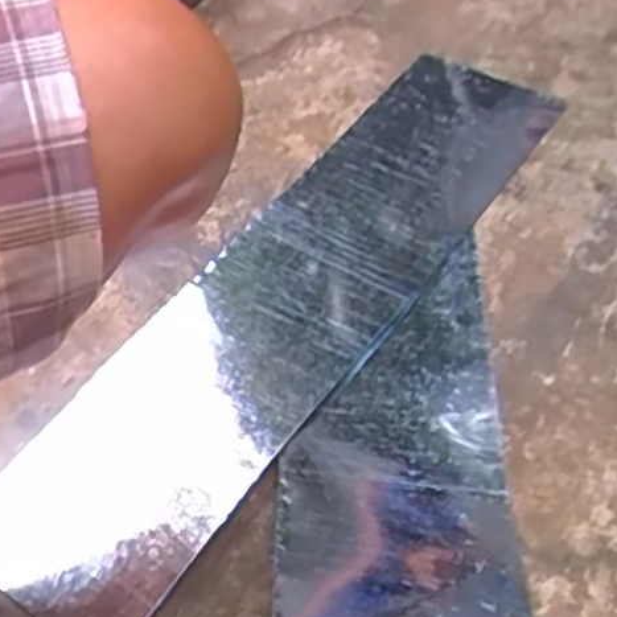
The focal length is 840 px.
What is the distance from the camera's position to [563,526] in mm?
503

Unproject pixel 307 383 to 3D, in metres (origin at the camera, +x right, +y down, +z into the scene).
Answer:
(-0.001, 0.051, 0.563)

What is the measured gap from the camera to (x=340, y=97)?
774 mm

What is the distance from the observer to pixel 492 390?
56.8cm

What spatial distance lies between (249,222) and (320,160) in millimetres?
93

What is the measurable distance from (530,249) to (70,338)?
13.67 inches

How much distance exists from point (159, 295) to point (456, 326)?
8.68 inches

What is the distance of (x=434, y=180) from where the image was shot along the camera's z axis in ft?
2.295

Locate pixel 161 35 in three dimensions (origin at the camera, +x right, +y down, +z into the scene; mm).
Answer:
(-53, -98, 304)

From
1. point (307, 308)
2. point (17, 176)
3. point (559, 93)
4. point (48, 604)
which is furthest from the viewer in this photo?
point (559, 93)

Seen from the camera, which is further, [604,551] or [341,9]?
[341,9]

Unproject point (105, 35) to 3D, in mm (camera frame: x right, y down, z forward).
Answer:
(-72, -97, 300)

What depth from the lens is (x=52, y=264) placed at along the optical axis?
291 mm

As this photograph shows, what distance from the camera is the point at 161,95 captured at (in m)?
0.295

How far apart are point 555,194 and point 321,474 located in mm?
315

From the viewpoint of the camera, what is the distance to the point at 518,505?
51.1cm

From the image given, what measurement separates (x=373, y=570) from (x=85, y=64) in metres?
0.301

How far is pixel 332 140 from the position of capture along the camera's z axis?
2.432ft

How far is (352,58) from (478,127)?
0.474 ft

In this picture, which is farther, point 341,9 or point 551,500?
point 341,9

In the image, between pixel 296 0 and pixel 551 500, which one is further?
pixel 296 0

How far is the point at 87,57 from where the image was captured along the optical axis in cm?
29.6

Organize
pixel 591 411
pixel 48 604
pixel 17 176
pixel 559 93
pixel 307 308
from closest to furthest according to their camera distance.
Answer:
pixel 17 176, pixel 48 604, pixel 591 411, pixel 307 308, pixel 559 93
